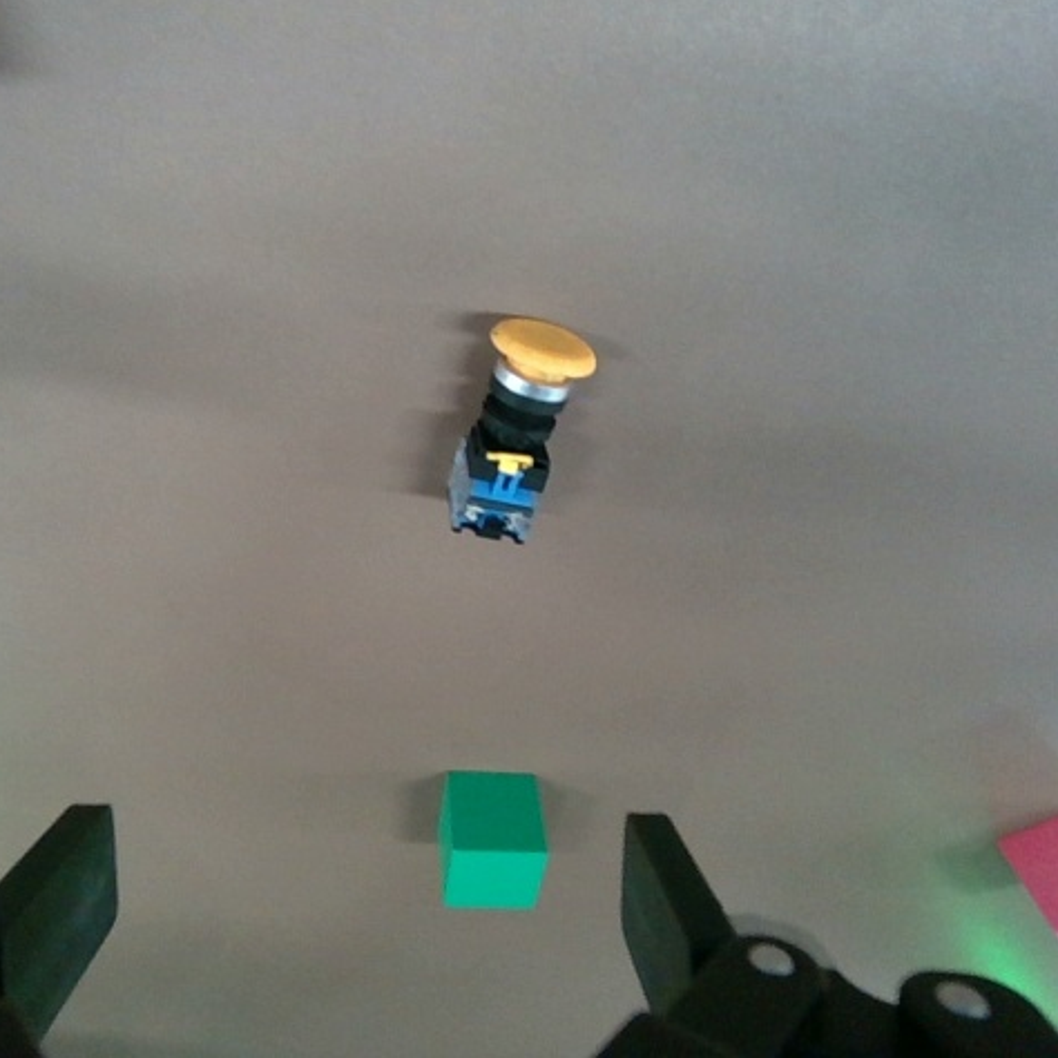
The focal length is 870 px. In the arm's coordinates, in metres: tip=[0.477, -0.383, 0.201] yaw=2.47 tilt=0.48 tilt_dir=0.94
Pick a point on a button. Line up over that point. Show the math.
Button: pixel (512, 431)
Where the gripper would land: (382, 403)
Error right in the picture ≈ 0.048 m
Error up in the picture ≈ 0.001 m
Picture right, in the arm's axes = (cos(yaw), sin(yaw)) = (cos(2.47), sin(2.47)) = (-0.783, 0.622)
Picture up, in the arm's axes = (-sin(yaw), cos(yaw)) = (-0.622, -0.783)
Move = error right · picture right + error up · picture up = 0.048 · (-0.783, 0.622) + 0.001 · (-0.622, -0.783) = (-0.038, 0.029) m
New position = tip + move = (0.477, -0.383) + (-0.038, 0.029) = (0.439, -0.354) m
Length of the move = √((-0.038)² + 0.029²) = 0.048 m
Lined up before the move (within 0.02 m)? 0.048 ≥ 0.02, so no
